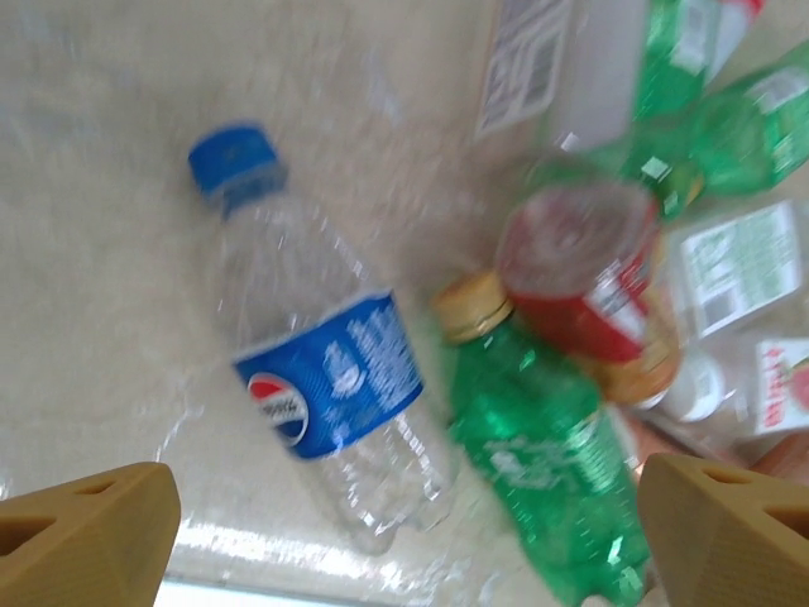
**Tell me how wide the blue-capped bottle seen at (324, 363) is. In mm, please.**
61mm

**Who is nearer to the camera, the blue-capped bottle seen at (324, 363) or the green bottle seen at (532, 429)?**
the blue-capped bottle

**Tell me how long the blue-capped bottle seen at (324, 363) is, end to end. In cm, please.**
15.7cm

